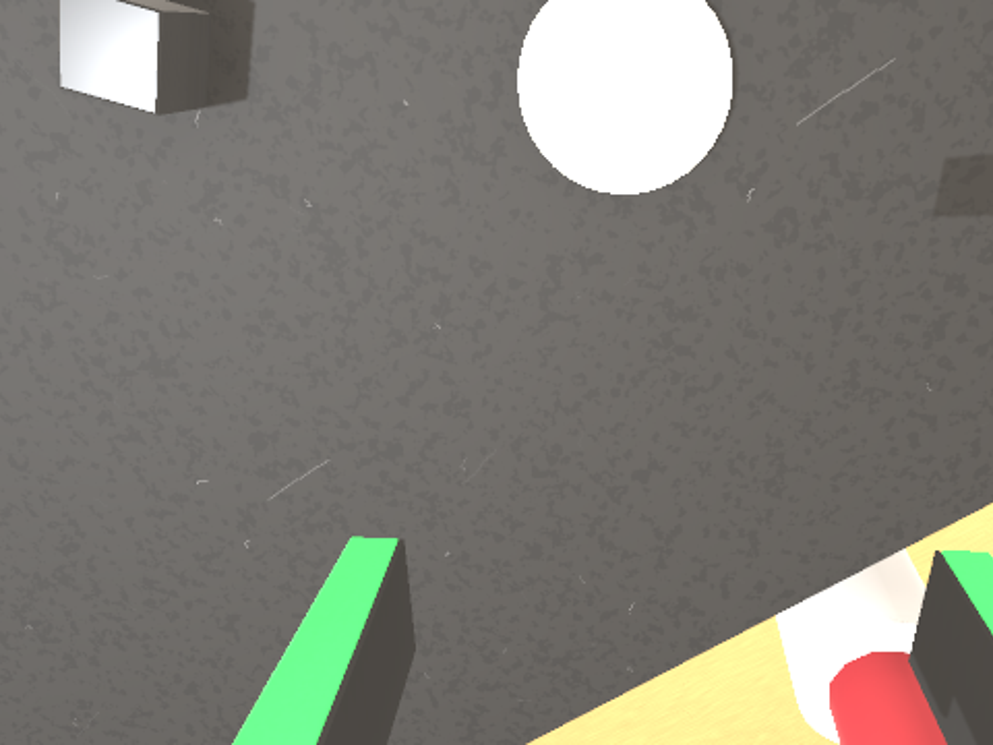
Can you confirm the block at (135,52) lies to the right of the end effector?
No.
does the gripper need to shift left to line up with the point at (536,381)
Yes.
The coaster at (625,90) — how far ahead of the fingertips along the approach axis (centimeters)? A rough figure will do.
About 24cm.
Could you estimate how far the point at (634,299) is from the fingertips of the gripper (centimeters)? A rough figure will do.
About 25cm.
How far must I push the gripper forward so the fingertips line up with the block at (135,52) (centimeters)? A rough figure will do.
About 21cm.
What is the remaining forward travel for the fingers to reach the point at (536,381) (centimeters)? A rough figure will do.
About 24cm.
